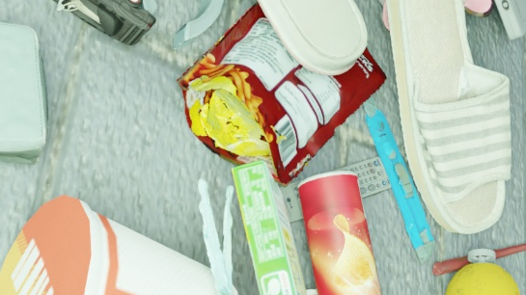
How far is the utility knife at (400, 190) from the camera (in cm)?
82.5
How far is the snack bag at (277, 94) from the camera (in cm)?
75.2
